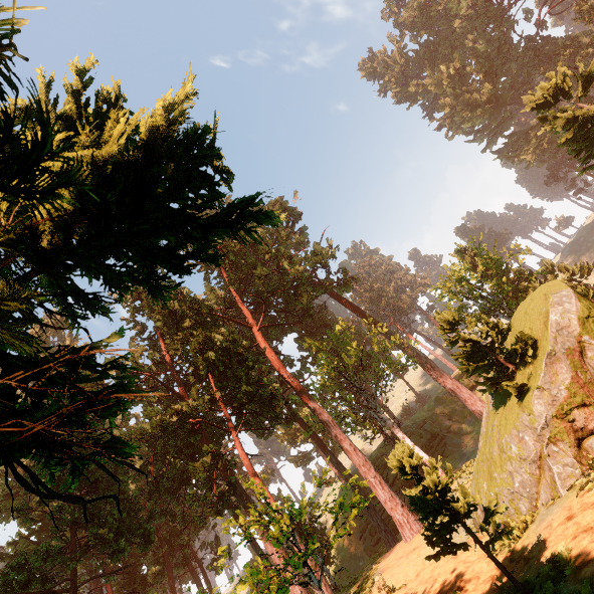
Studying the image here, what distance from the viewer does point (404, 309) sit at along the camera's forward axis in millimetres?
61897

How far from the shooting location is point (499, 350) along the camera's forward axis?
12.3 meters

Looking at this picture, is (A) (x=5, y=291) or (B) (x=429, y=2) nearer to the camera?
(A) (x=5, y=291)

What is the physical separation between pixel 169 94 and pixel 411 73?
85868 mm

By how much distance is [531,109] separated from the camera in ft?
66.3

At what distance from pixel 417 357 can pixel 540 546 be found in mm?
28176

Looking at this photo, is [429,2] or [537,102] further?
[429,2]

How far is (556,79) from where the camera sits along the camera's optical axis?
19570 millimetres

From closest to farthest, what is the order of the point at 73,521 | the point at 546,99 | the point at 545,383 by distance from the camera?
the point at 545,383
the point at 546,99
the point at 73,521

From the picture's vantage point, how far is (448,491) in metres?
7.95

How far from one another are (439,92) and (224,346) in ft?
216

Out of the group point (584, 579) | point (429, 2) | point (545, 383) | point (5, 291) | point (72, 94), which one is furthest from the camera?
point (429, 2)

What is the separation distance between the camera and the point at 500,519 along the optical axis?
10878 millimetres

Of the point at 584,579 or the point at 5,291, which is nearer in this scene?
the point at 5,291

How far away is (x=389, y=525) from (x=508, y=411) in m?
29.4

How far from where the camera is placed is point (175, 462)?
80.9 feet

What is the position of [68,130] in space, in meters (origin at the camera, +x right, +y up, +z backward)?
(-2.87, 2.10, -4.06)

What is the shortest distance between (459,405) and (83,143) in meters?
49.0

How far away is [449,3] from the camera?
5475 centimetres

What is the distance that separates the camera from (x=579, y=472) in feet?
29.7

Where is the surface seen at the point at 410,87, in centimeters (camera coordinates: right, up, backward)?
(2436, 4491, -6732)

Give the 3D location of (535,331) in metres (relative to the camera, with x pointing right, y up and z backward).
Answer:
(9.10, -1.30, -12.13)

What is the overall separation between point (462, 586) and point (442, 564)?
7.87 ft
